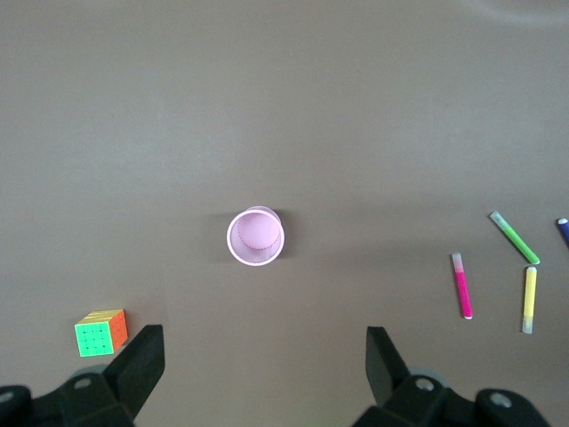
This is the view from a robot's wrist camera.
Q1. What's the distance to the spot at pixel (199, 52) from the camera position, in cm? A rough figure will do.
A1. 60 cm

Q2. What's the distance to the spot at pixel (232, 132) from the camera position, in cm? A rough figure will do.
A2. 62 cm

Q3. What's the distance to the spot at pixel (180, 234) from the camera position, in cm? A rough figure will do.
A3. 64 cm

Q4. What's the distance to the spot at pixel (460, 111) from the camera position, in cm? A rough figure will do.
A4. 62 cm

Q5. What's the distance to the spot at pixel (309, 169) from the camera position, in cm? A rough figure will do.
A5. 63 cm

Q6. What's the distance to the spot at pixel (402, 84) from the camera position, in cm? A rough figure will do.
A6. 61 cm

